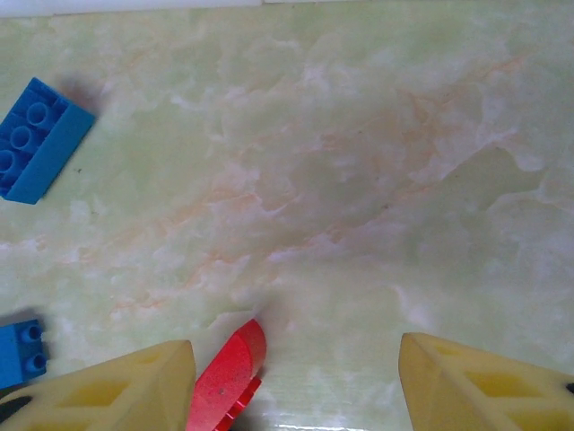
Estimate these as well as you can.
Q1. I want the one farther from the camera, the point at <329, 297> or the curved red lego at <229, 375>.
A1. point at <329, 297>

